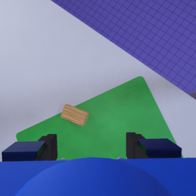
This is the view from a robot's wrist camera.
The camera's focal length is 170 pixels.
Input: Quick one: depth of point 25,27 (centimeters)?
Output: 53.1 cm.
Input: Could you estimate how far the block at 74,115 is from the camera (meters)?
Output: 0.455 m.
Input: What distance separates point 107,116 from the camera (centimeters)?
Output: 47.1 cm.
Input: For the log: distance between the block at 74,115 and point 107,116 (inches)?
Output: 3.4 in.
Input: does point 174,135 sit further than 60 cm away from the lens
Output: Nope.
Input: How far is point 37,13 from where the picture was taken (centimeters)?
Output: 52.8 cm.
